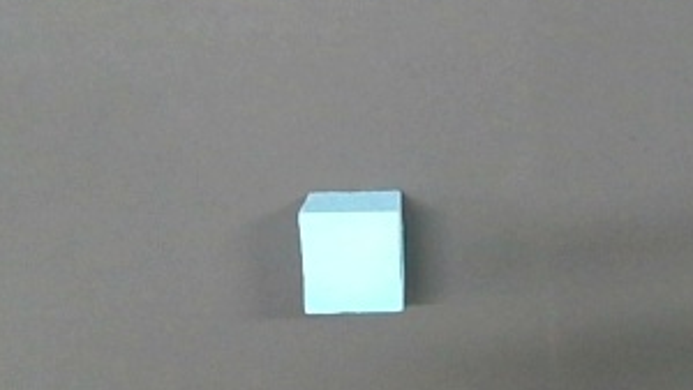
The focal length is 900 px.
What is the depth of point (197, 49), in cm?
54.5
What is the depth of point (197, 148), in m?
0.562
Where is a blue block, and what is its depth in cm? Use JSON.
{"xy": [349, 227], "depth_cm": 51.7}
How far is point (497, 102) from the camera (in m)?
0.557
